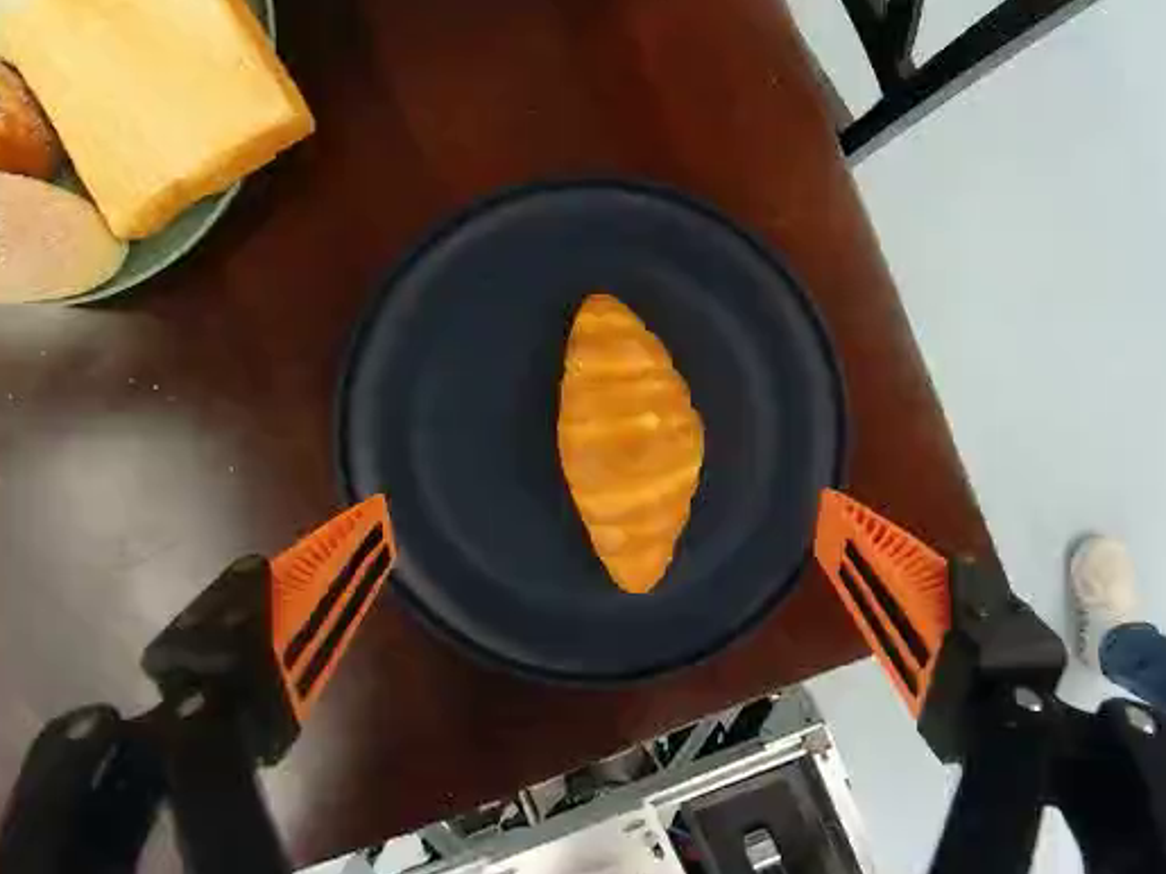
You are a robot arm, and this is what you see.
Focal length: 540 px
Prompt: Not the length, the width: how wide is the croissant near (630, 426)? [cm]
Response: 6.7 cm

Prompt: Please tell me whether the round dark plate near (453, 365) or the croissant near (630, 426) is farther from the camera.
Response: the round dark plate

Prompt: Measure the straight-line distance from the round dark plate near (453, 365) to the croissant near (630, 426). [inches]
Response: 4.1 in

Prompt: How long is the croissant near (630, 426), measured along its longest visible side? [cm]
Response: 13.6 cm

